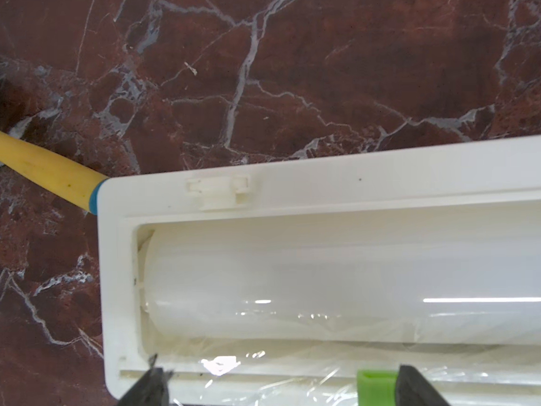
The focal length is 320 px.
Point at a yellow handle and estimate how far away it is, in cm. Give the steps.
Pixel: (68, 179)
Opposite edges: (29, 179), (44, 149)
Size in pixels = √((44 − 29)² + (179 − 149)²) = 34 px
Real size ≈ 2.1 cm
Depth = focal length × real size / size in pixels = 320 × 2.1 / 34 = 19.8 cm
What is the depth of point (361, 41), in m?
0.192
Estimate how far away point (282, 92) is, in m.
0.202
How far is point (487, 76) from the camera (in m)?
0.177
